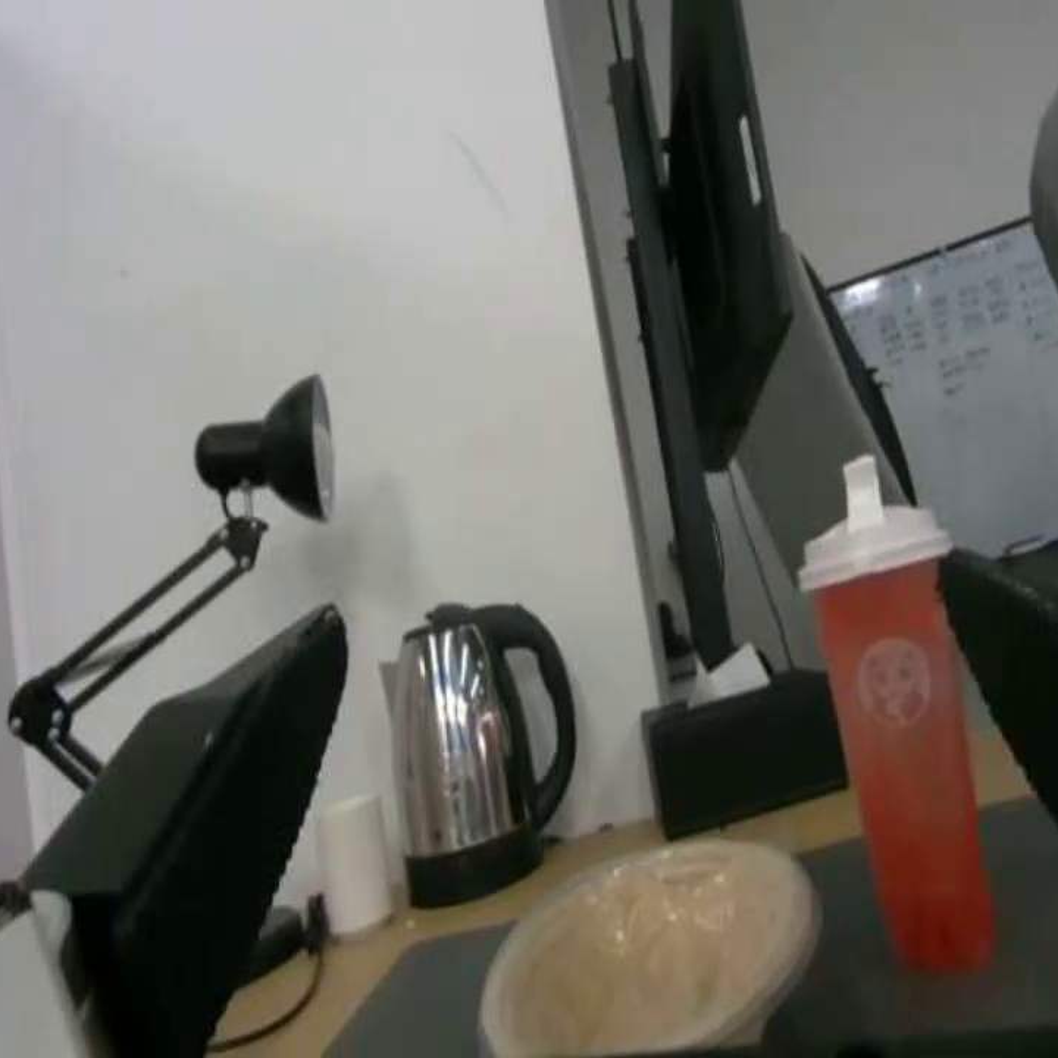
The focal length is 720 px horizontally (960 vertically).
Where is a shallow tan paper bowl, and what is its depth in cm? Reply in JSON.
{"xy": [669, 949], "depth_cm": 40.8}
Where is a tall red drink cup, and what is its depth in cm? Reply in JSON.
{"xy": [870, 570], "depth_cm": 39.0}
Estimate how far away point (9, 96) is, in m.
1.028
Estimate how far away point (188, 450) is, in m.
0.973
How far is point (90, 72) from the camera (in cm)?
101.7
